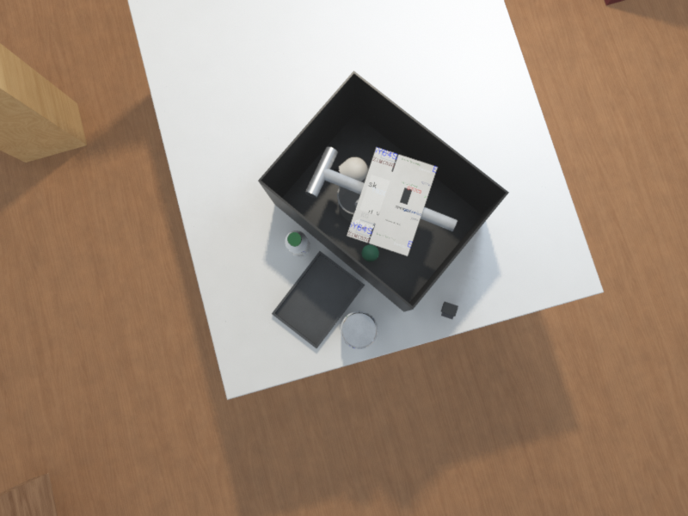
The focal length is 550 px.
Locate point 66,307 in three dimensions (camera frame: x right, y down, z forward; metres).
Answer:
(-0.984, 0.175, 1.943)

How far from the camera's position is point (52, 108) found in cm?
181.5

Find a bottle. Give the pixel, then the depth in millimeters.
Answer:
(297, 243), 1184 millimeters

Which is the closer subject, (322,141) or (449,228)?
(449,228)

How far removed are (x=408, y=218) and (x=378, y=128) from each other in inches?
11.60

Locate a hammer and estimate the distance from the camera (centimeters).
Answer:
(358, 187), 114.0 centimeters

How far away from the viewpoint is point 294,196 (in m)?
1.313

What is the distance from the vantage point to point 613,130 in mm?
1963

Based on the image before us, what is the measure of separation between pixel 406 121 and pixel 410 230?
0.746 feet

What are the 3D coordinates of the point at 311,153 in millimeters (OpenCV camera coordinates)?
(-74, -241, 1262)

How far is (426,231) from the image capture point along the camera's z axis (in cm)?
129.3

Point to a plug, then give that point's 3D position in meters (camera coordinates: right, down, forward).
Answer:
(449, 310), at (0.243, 0.120, 1.262)

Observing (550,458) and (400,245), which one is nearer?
(400,245)

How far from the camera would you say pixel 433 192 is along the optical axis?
1304 mm

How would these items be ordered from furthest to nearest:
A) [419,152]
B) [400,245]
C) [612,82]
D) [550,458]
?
[612,82] → [550,458] → [419,152] → [400,245]

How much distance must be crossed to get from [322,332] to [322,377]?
0.661 meters

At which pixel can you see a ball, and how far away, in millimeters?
(370, 253), 1251 millimeters

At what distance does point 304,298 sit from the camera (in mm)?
1283

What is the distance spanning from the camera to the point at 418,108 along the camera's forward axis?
1.333 meters

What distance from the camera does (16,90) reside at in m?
1.611

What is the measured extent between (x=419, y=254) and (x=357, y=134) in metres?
0.326
